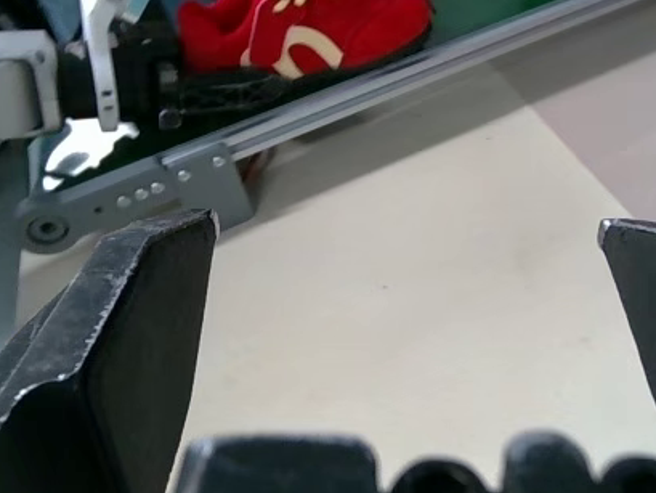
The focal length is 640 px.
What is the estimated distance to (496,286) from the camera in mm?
349

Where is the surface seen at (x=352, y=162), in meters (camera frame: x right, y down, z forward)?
(0.017, -0.057, 0.430)

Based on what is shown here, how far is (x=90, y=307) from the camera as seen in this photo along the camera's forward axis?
6.9 cm

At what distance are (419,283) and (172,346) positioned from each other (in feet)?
0.941

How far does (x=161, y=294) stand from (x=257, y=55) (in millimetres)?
369

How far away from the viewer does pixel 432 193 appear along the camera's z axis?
1.313 feet

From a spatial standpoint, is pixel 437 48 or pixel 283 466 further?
pixel 437 48

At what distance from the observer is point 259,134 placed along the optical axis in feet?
1.370

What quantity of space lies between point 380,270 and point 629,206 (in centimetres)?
15.5

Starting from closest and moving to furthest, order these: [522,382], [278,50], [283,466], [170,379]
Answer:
[283,466] < [170,379] < [522,382] < [278,50]

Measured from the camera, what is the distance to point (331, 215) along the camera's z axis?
0.403 m

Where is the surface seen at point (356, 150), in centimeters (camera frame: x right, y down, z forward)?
(2.1, -6.7, 43.8)

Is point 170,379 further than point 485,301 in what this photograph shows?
No

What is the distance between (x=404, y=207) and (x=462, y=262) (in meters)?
0.055

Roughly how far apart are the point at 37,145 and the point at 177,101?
107mm

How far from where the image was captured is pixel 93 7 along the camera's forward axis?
0.369 metres

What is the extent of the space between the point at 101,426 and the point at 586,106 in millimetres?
436

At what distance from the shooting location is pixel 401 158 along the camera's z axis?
42.5 centimetres

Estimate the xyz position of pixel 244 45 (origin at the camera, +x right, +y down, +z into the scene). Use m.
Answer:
(-0.055, -0.136, 0.423)

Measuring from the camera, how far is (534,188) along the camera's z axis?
0.390 metres

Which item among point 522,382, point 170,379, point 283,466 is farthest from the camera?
point 522,382

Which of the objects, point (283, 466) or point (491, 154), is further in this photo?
point (491, 154)

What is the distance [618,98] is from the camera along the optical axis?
1.414 feet
